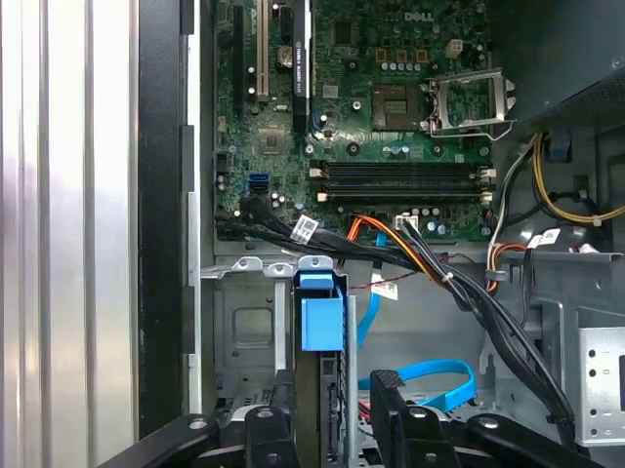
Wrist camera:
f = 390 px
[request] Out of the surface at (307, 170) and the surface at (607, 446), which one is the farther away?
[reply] the surface at (307, 170)
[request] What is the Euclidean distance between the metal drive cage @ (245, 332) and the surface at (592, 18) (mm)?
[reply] 339 millimeters
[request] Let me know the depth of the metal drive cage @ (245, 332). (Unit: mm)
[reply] 345 millimeters
